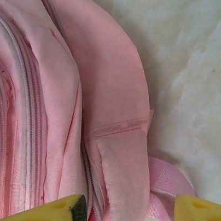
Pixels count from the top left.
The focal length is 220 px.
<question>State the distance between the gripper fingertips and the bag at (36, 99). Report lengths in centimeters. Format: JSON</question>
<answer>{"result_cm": 9.7}</answer>
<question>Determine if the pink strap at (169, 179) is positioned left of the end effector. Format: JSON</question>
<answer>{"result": false}</answer>
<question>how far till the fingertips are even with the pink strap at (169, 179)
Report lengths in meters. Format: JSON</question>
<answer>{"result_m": 0.068}</answer>
